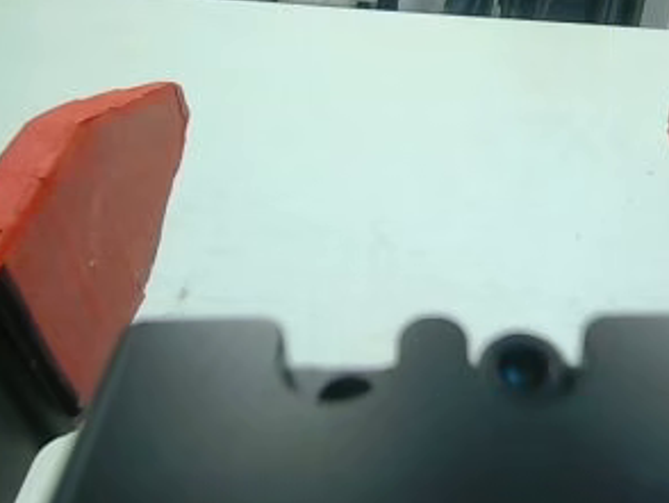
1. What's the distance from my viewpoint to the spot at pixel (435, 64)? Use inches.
20.2
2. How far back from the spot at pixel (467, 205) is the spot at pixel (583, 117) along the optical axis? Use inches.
4.8
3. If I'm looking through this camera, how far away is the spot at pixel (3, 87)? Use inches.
15.9
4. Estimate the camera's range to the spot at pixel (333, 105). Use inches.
16.2
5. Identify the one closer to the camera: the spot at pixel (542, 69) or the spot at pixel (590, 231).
spot at pixel (590, 231)
